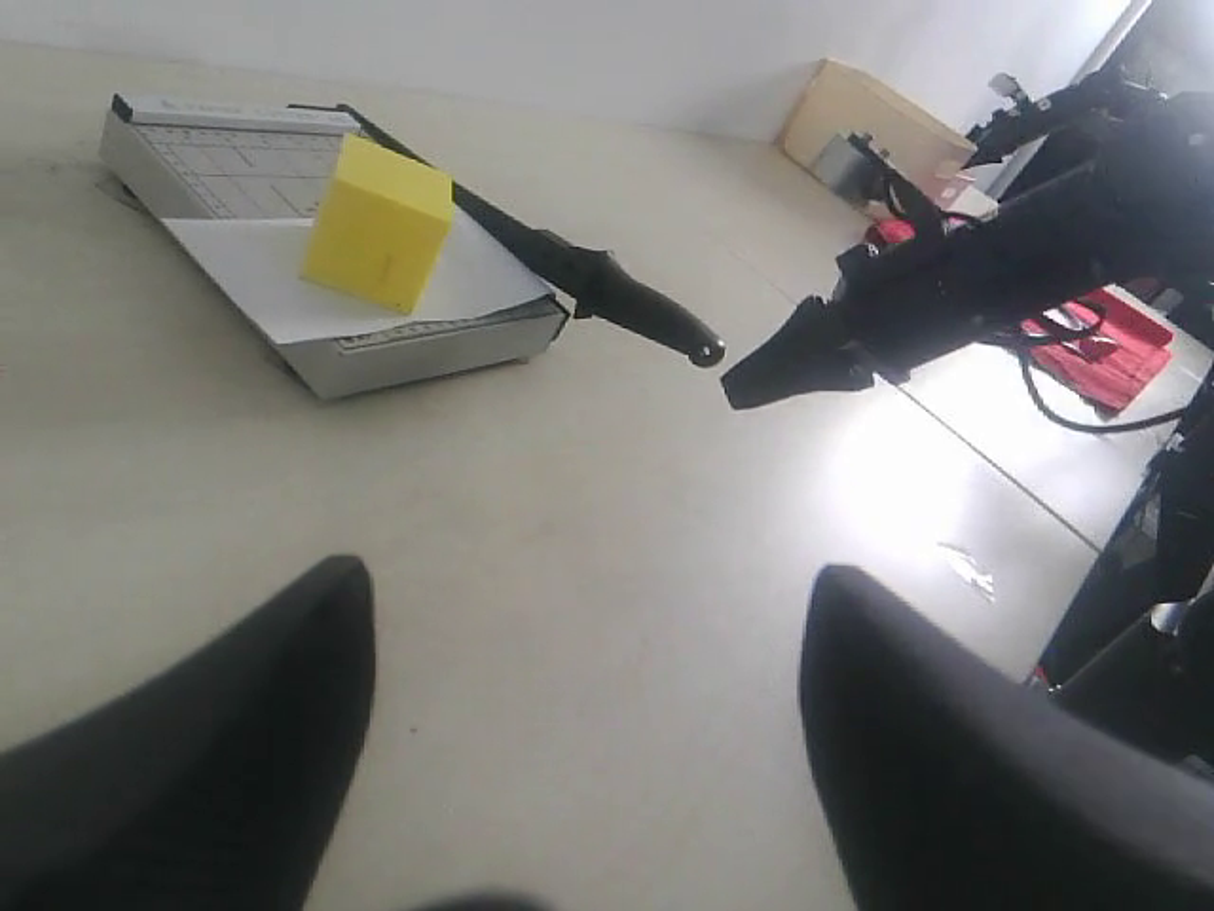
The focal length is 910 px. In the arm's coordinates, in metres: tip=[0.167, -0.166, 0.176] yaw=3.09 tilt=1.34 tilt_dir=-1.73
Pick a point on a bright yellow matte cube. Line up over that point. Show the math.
Bright yellow matte cube: pixel (386, 213)
Going straight down, the gripper lands: below the image
Offset right in the image ≈ -0.052 m
Offset up in the image ≈ 0.346 m
Image right, in the arm's axes = (cos(yaw), sin(yaw)) = (cos(3.09), sin(3.09)) = (-0.999, 0.052)
Image up, in the arm's axes = (-sin(yaw), cos(yaw)) = (-0.052, -0.999)
Move = offset right × image right + offset up × image up = -0.052 × (-0.999, 0.052) + 0.346 × (-0.052, -0.999) = (0.034, -0.348) m
Target = tip + move = (0.167, -0.166) + (0.034, -0.348) = (0.201, -0.514) m
Length of the move = √(0.034² + (-0.348)²) = 0.350 m
Lined up before the move (within 0.02 m)? 0.350 ≥ 0.02, so no
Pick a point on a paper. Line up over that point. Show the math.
Paper: pixel (251, 257)
Going straight down, the gripper lands: below the image
Offset right in the image ≈ -0.105 m
Offset up in the image ≈ 0.345 m
Image right, in the arm's axes = (cos(yaw), sin(yaw)) = (cos(3.09), sin(3.09)) = (-0.999, 0.052)
Image up, in the arm's axes = (-sin(yaw), cos(yaw)) = (-0.052, -0.999)
Move = offset right × image right + offset up × image up = -0.105 × (-0.999, 0.052) + 0.345 × (-0.052, -0.999) = (0.087, -0.350) m
Target = tip + move = (0.167, -0.166) + (0.087, -0.350) = (0.254, -0.516) m
Length of the move = √(0.087² + (-0.350)²) = 0.361 m
Lined up before the move (within 0.02 m)? 0.361 ≥ 0.02, so no
